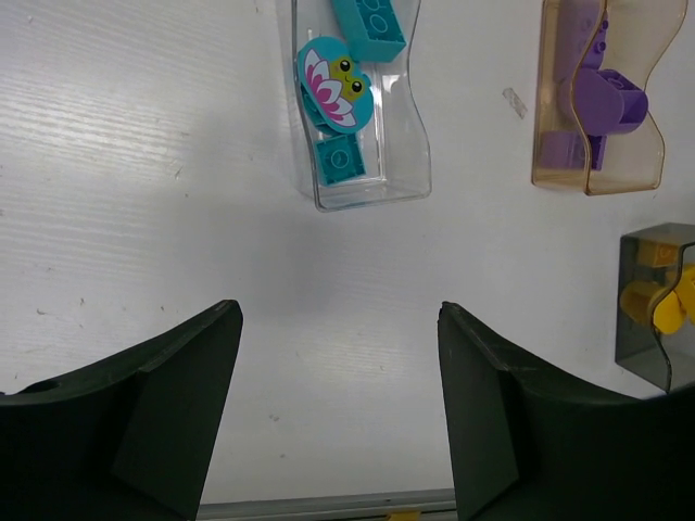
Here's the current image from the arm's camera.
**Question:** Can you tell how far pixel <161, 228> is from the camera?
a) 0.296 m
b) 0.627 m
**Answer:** a

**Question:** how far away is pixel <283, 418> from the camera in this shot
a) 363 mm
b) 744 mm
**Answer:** a

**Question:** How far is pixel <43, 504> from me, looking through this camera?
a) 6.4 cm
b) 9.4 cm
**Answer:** a

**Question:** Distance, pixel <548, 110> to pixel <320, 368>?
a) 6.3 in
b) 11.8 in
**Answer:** b

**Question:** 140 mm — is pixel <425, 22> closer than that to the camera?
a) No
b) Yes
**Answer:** a

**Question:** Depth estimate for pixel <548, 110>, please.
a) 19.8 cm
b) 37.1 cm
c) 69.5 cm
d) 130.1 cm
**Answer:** b

